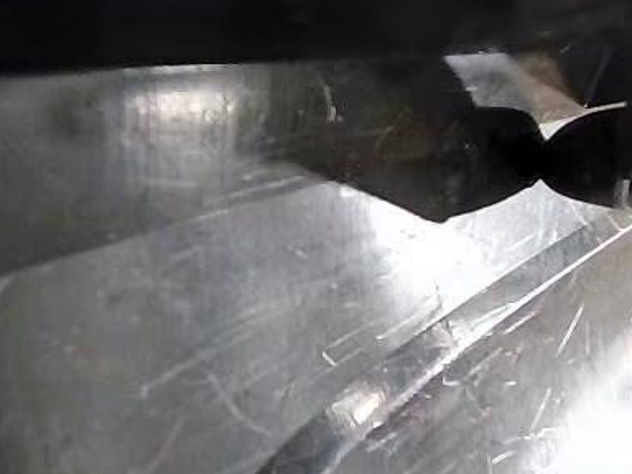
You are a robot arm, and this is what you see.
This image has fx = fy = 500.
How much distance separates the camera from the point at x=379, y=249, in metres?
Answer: It's about 0.086 metres away.
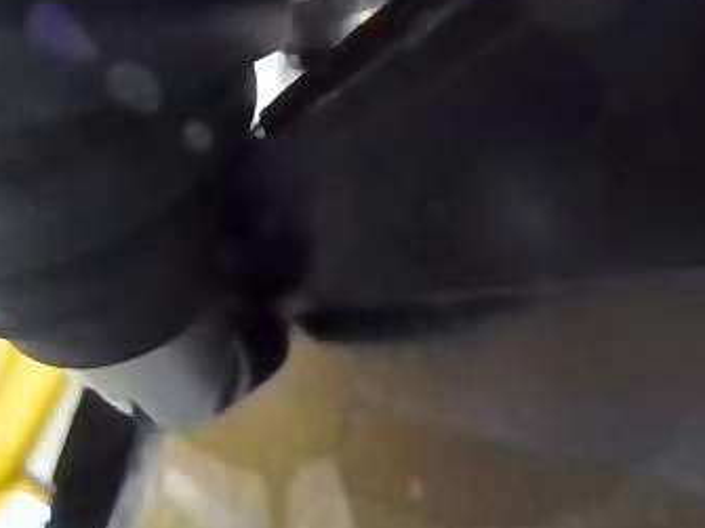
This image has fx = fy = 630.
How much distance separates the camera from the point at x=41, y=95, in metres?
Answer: It's about 0.045 metres away.
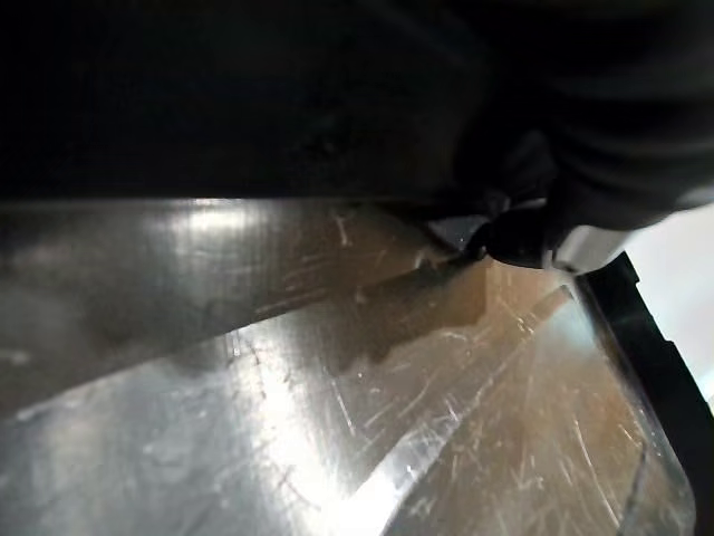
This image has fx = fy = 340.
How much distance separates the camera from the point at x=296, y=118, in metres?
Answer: It's about 0.090 metres away.
